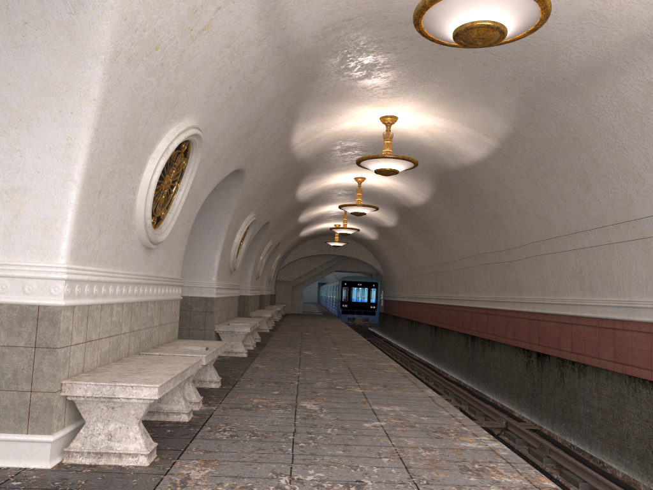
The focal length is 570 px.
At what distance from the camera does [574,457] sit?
312 inches

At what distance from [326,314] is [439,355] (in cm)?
1336

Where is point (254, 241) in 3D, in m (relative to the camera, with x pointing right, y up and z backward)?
(-1.93, 0.09, -15.21)

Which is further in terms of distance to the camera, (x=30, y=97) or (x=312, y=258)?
(x=312, y=258)

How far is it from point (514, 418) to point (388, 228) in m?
10.5

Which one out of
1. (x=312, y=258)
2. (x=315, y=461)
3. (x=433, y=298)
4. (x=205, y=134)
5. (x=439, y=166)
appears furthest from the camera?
(x=312, y=258)

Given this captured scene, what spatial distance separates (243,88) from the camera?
5.72m

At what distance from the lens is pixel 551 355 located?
30.5 feet

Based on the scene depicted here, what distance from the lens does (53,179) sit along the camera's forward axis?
11.6 feet

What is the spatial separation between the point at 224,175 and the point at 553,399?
6447 mm

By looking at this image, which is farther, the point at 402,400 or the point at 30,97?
the point at 402,400

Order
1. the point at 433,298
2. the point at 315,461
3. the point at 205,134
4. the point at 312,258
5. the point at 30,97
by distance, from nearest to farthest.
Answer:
the point at 30,97, the point at 315,461, the point at 205,134, the point at 433,298, the point at 312,258

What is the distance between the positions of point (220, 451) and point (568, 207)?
20.7ft

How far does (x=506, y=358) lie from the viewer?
11.6 meters

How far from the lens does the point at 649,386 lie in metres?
6.79

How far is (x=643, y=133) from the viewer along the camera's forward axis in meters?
5.94

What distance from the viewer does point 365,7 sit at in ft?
17.9

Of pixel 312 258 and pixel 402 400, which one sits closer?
pixel 402 400

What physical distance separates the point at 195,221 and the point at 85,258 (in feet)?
18.3

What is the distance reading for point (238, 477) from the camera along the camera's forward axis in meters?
3.40

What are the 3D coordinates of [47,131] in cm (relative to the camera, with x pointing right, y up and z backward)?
(-171, 70, -347)

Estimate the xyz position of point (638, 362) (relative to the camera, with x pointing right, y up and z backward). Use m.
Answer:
(3.79, -1.43, -6.87)

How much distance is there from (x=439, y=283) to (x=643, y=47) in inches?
485
